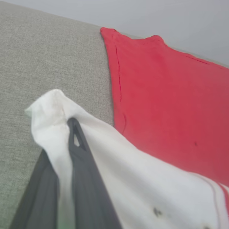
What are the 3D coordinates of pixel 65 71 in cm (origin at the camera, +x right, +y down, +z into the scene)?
(-5.5, -4.9, 19.2)

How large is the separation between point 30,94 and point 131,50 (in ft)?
0.621

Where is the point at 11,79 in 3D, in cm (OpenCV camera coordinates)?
(-10.1, -3.5, 15.7)

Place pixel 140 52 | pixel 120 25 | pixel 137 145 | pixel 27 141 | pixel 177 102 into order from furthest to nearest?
pixel 120 25 → pixel 140 52 → pixel 177 102 → pixel 137 145 → pixel 27 141

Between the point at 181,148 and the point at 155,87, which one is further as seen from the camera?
the point at 155,87

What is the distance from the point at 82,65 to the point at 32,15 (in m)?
0.155

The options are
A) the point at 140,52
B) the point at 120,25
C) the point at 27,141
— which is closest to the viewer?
the point at 27,141

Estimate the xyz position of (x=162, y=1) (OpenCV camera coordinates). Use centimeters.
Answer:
(12.3, -29.7, 48.1)

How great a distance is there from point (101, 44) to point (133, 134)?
168mm

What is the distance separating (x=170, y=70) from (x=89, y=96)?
15.5 cm

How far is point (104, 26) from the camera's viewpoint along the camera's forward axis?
0.508 meters

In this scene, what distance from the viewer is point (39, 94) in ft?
0.517

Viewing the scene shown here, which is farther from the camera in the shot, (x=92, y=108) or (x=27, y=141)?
(x=92, y=108)

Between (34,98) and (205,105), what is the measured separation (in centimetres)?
21.1

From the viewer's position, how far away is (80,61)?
217 millimetres

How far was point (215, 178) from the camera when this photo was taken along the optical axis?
0.580 ft

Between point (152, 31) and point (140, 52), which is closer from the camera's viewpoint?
point (140, 52)

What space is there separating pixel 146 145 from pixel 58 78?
0.362ft

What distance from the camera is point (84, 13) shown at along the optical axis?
478mm

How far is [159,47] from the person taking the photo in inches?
12.82

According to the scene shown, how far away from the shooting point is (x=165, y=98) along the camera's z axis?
0.745ft

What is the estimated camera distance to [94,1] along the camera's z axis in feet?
1.507

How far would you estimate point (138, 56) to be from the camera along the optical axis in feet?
0.925
